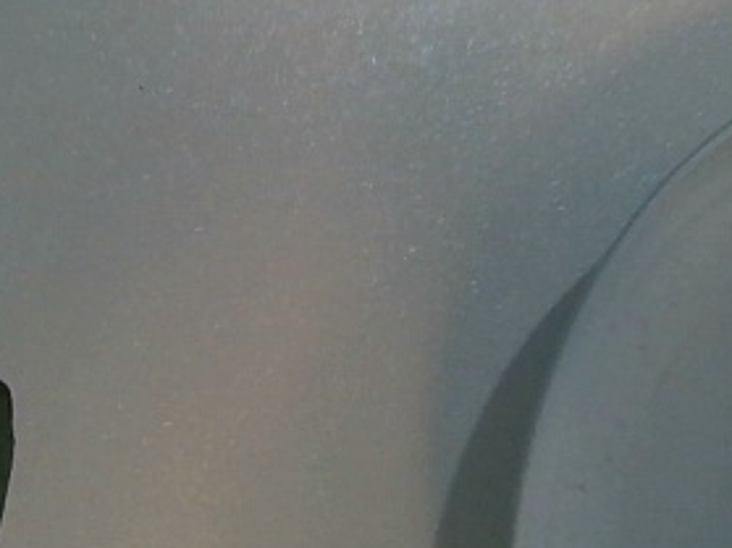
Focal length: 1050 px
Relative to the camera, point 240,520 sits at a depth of 0.19 meters.
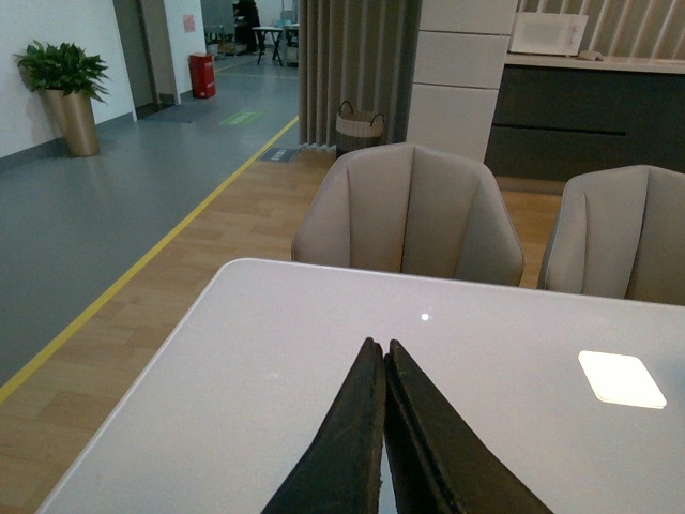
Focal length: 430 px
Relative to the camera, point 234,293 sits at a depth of 0.74 meters.
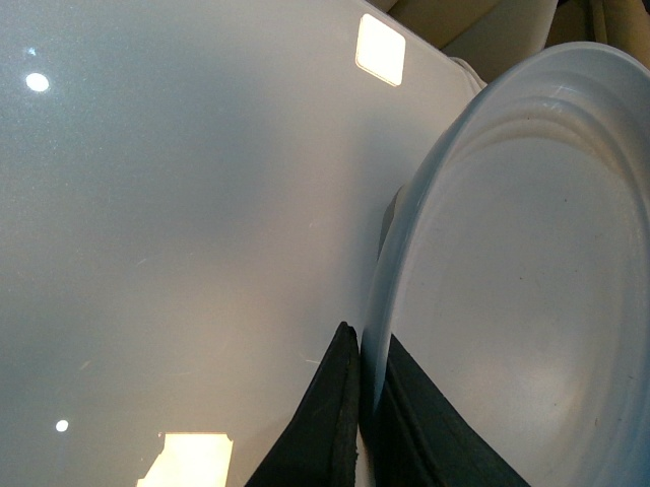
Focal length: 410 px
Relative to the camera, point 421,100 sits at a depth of 0.58 meters.
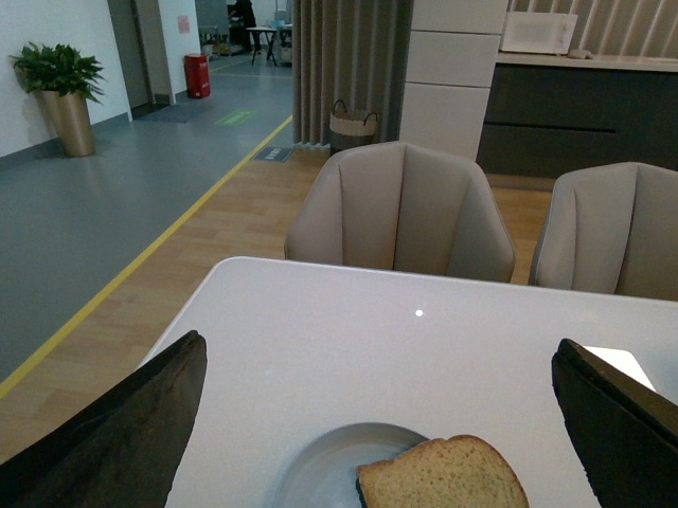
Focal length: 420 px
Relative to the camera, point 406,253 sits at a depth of 0.94 meters.
